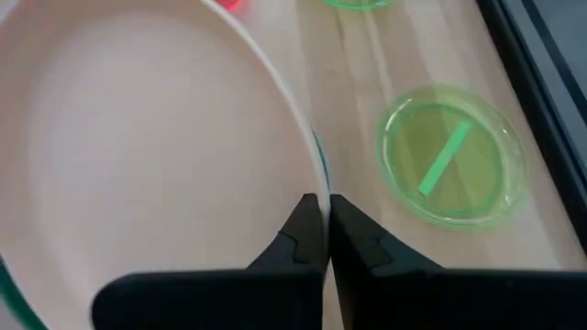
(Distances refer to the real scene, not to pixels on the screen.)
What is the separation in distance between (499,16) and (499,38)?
0.028m

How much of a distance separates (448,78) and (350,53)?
0.117 m

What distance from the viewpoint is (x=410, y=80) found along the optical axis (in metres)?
0.340

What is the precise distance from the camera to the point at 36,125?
137 mm

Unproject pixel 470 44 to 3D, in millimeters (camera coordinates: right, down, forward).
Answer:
(222, -152, 366)

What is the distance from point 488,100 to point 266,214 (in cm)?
33.6

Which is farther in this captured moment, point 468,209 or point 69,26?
point 468,209

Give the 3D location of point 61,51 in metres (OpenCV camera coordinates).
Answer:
(-0.099, -0.049, 0.126)

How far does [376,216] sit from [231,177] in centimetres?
19.5

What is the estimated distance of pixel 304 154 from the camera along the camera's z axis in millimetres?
108

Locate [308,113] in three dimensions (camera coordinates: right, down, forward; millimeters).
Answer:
(17, -56, 314)

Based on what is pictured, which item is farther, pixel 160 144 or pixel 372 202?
pixel 372 202

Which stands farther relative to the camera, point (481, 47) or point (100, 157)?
point (481, 47)

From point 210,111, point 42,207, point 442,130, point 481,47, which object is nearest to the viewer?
point 210,111

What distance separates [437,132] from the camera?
1.041 feet

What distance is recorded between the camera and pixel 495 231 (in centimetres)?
28.4

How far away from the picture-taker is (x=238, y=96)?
0.114m

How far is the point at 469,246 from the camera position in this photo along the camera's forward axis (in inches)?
10.90

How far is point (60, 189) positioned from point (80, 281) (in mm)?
47

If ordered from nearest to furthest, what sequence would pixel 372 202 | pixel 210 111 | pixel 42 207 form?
1. pixel 210 111
2. pixel 42 207
3. pixel 372 202

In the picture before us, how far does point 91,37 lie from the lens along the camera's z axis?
0.402 feet

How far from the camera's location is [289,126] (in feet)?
0.358

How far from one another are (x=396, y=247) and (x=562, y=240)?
32.7 cm
